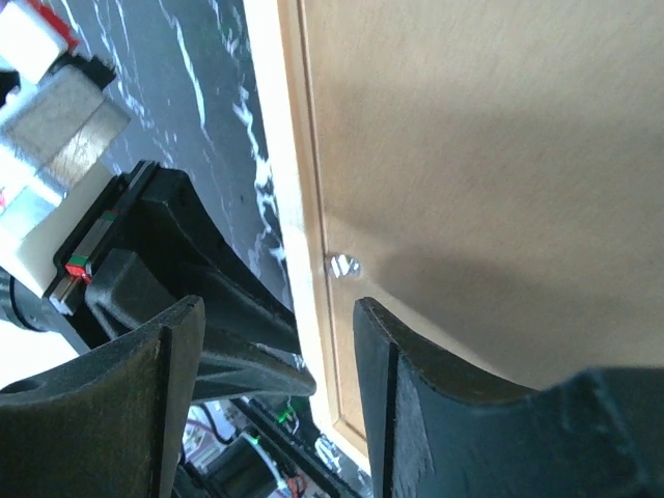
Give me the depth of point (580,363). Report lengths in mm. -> 125 mm
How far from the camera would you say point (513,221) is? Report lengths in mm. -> 116 mm
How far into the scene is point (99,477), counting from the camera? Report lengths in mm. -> 67 mm
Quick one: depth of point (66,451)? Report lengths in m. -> 0.058 m
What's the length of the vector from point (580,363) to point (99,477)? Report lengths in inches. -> 4.6 in
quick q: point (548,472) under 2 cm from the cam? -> no
